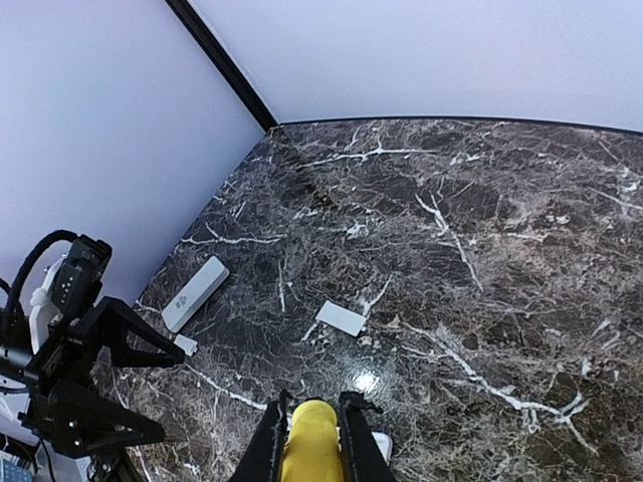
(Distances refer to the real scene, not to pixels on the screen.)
[request] distance the spot at (366, 18) and the spot at (453, 41)
[reply] 5.6 inches.
[request] If you measured straight from the spot at (127, 139) to the spot at (75, 364) with a ruler, what would you get?
[reply] 21.5 inches.
[request] Say how far the spot at (569, 108) is from the spot at (240, 435).
[reply] 23.9 inches.
[request] Please tell me the depth of the spot at (366, 18) as seen from the camera.
[reply] 18.0 inches.
